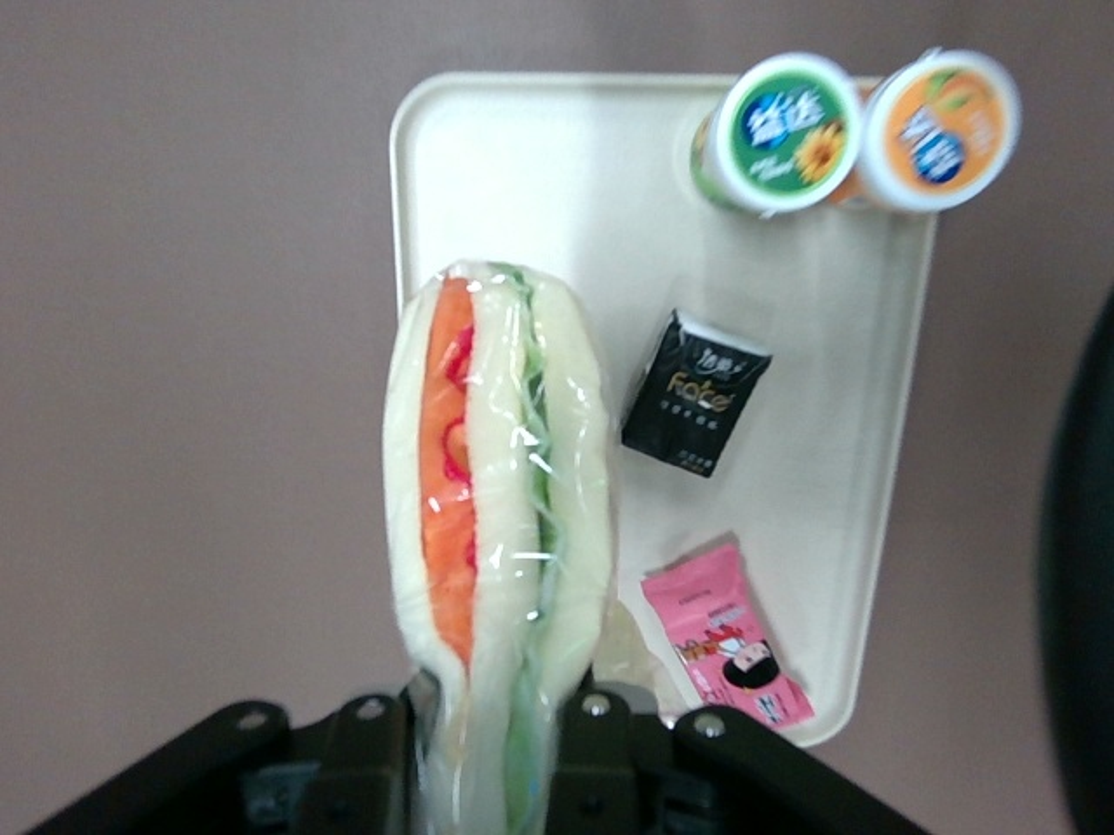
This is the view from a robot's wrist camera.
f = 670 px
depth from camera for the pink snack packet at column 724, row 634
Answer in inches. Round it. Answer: approx. 14 inches
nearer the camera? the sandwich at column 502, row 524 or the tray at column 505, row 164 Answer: the sandwich
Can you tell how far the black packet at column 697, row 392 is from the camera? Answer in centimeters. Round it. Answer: approx. 33 centimeters
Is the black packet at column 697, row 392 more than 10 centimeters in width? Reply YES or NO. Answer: NO
